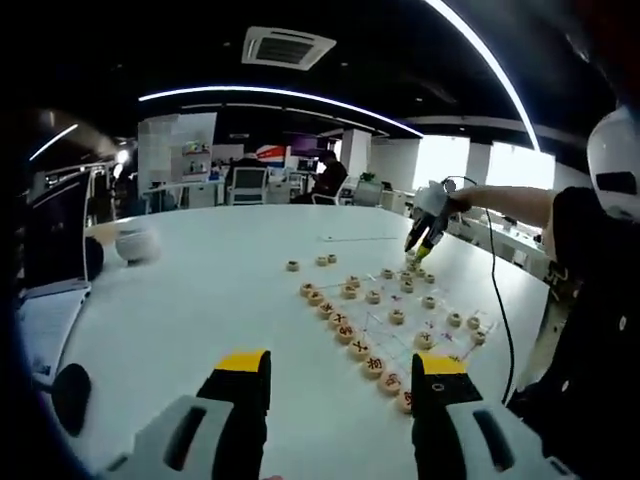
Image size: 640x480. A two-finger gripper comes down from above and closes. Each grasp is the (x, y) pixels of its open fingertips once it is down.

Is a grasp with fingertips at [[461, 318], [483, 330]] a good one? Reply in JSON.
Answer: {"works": true}

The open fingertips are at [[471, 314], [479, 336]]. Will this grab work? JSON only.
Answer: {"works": false, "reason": "blocked"}

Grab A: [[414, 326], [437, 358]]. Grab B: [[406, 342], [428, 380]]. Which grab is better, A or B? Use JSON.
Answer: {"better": "A", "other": "misses"}

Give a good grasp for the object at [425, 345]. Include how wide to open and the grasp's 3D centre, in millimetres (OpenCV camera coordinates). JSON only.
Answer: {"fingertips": [[407, 335], [437, 349]], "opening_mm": 50, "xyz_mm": [123, 118, 262]}

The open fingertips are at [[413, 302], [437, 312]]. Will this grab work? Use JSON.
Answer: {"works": false, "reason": "slips"}

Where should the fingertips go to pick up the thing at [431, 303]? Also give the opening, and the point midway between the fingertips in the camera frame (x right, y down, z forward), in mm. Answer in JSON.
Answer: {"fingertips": [[416, 299], [439, 308]], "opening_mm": 48, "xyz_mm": [171, 84, 357]}

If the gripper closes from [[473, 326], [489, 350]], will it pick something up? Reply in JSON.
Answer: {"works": false, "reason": "blocked"}

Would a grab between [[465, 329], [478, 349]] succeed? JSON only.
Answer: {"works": false, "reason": "slips"}

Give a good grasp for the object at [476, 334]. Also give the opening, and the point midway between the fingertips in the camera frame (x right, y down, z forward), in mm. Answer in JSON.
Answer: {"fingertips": [[467, 332], [488, 345]], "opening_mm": 47, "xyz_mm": [231, 130, 267]}

